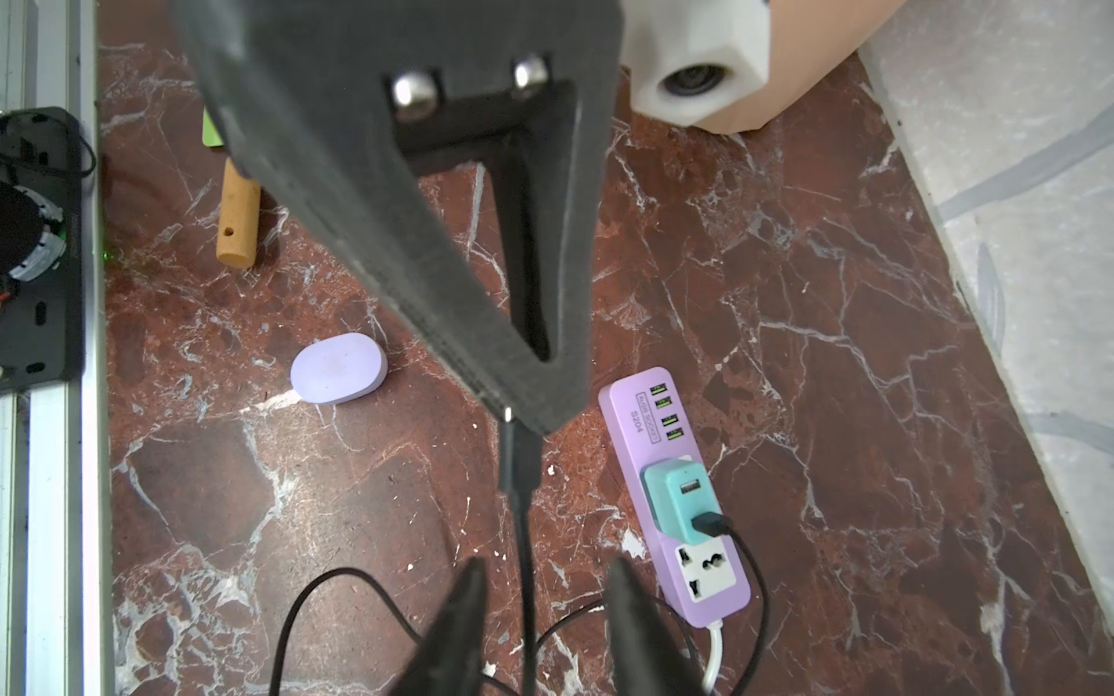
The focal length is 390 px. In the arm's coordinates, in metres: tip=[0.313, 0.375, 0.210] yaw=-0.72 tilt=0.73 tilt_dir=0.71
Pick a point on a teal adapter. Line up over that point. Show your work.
Teal adapter: pixel (679, 484)
Going straight down, the gripper lands at: (513, 499)
Error right in the picture: about 0.092 m
Error up in the picture: about 0.012 m
Picture right, in the arm's axes = (cos(yaw), sin(yaw)) = (cos(-0.72), sin(-0.72)) = (0.752, -0.659)
Picture up, in the arm's axes = (-sin(yaw), cos(yaw)) = (0.659, 0.752)
Move = error right * picture right + error up * picture up = 0.092 * (0.752, -0.659) + 0.012 * (0.659, 0.752) = (0.077, -0.052) m
Target = tip + move = (0.313, 0.375) + (0.077, -0.052) = (0.390, 0.323) m
Distance to move = sqrt(0.077^2 + (-0.052)^2) = 0.093 m
Lined up before moving (within 0.02 m)? 0.093 >= 0.02, so no
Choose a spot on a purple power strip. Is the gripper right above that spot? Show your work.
Purple power strip: pixel (644, 445)
Going straight down, the gripper lands at: (513, 499)
Error right in the picture: about 0.089 m
Error up in the picture: about 0.035 m
Picture right, in the arm's axes = (cos(yaw), sin(yaw)) = (cos(-0.72), sin(-0.72)) = (0.752, -0.659)
Picture up, in the arm's axes = (-sin(yaw), cos(yaw)) = (0.659, 0.752)
Move = error right * picture right + error up * picture up = 0.089 * (0.752, -0.659) + 0.035 * (0.659, 0.752) = (0.090, -0.032) m
Target = tip + move = (0.313, 0.375) + (0.090, -0.032) = (0.403, 0.343) m
Distance to move = sqrt(0.090^2 + (-0.032)^2) = 0.096 m
Lined up (within 0.02 m)? 0.096 >= 0.02, so no
